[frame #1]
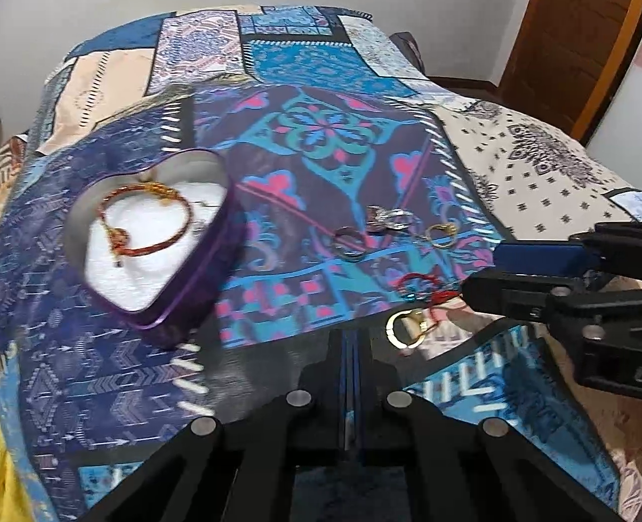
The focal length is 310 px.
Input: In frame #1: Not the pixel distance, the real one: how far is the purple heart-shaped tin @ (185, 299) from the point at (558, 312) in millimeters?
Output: 142
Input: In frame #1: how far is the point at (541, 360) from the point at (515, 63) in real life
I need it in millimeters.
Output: 2167
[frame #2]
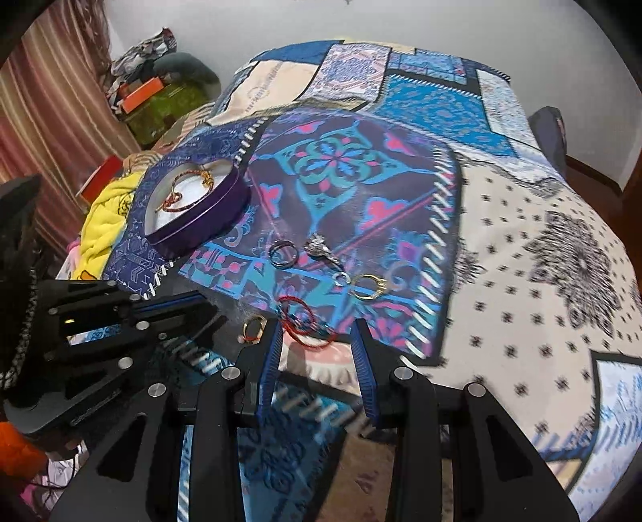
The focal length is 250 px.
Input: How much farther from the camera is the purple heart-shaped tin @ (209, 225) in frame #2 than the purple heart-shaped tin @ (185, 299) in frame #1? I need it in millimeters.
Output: 69
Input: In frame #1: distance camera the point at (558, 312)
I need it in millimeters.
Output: 80
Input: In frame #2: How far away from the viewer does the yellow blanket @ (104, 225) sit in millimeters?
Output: 393
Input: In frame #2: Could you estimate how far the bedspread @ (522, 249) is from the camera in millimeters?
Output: 129
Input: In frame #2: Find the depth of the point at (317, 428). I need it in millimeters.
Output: 114
